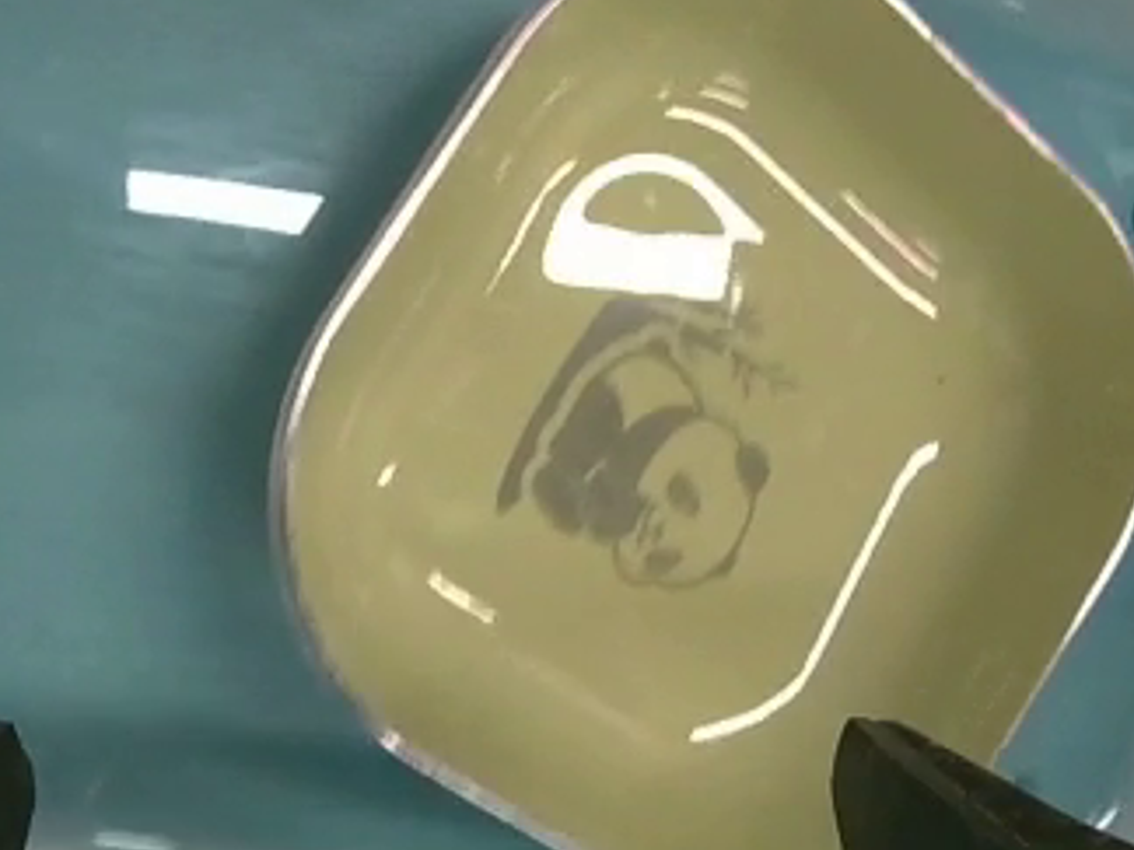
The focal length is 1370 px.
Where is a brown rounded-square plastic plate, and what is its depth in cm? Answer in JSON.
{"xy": [722, 414], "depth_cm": 24.8}
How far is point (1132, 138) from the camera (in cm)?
28.5
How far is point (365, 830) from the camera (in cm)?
25.4
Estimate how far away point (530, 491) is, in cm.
23.8
